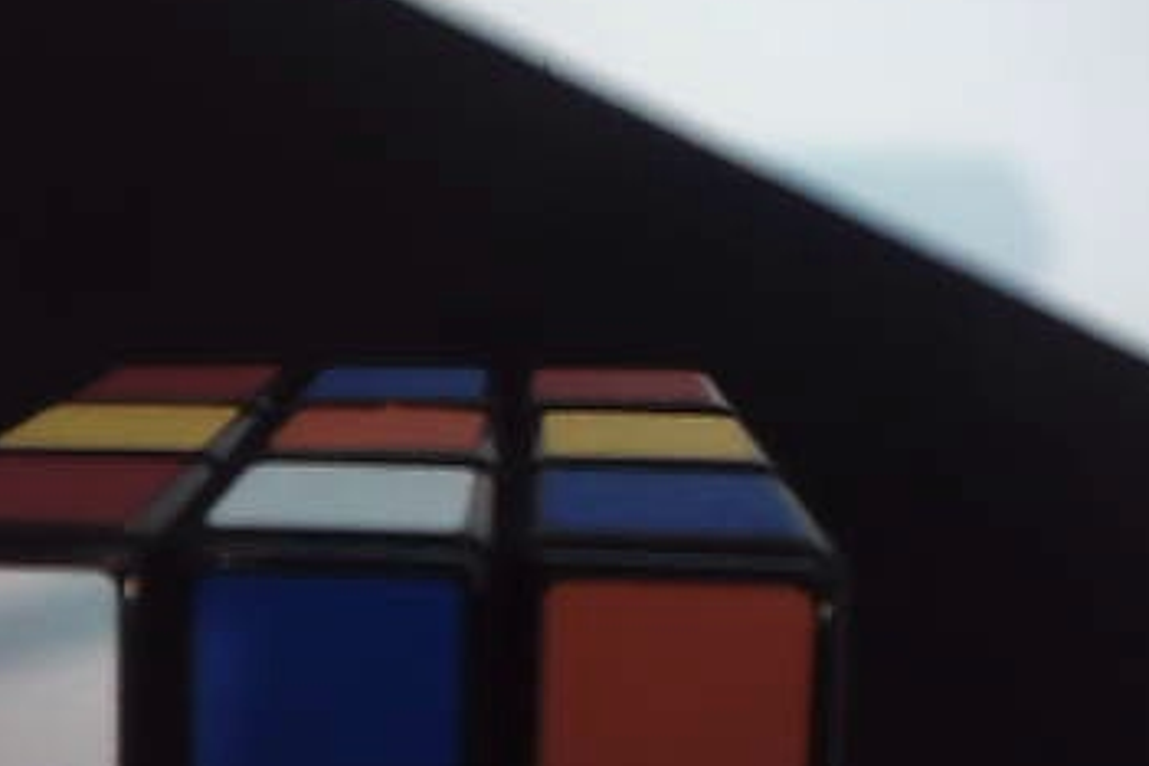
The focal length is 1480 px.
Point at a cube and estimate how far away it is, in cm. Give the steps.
Position in the image: (335, 747)
Opposite edges: (194, 705), (463, 705)
Span in pixels = 463 - 194 = 269 px
Physical span ≈ 1.5 cm
Distance from the camera = focal length · physical span / span in pixels = 1480 · 1.5 / 269 = 8.3 cm
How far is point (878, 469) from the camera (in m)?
0.266
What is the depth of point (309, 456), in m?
0.103
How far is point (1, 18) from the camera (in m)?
0.305
